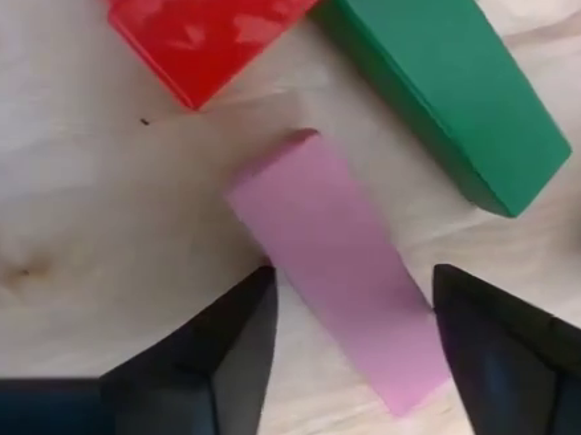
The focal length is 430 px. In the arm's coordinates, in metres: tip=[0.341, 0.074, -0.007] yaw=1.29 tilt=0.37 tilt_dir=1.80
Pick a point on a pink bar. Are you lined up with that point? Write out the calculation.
Pink bar: at (336, 269)
Spot straight below the gripper: (349, 281)
Offset right in the image ≈ -0.008 m
Offset up in the image ≈ 0.007 m
Image right, in the arm's axes = (cos(yaw), sin(yaw)) = (cos(1.29), sin(1.29)) = (0.277, 0.961)
Image up, in the arm's axes = (-sin(yaw), cos(yaw)) = (-0.961, 0.277)
Move = offset right × image right + offset up × image up = -0.008 × (0.277, 0.961) + 0.007 × (-0.961, 0.277) = (-0.009, -0.006) m
Target = tip + move = (0.341, 0.074) + (-0.009, -0.006) = (0.332, 0.068) m
Length of the move = √((-0.009)² + (-0.006)²) = 0.011 m
Lined up (within 0.02 m)? 0.011 < 0.02, so yes
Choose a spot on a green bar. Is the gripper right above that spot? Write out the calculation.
Green bar: at (437, 85)
Spot straight below the gripper: (349, 281)
Offset right in the image ≈ 0.011 m
Offset up in the image ≈ 0.047 m
Image right, in the arm's axes = (cos(yaw), sin(yaw)) = (cos(1.29), sin(1.29)) = (0.277, 0.961)
Image up, in the arm's axes = (-sin(yaw), cos(yaw)) = (-0.961, 0.277)
Move = offset right × image right + offset up × image up = 0.011 × (0.277, 0.961) + 0.047 × (-0.961, 0.277) = (-0.042, 0.024) m
Target = tip + move = (0.341, 0.074) + (-0.042, 0.024) = (0.299, 0.098) m
Length of the move = √((-0.042)² + 0.024²) = 0.048 m
Lined up (within 0.02 m)? 0.048 ≥ 0.02, so no
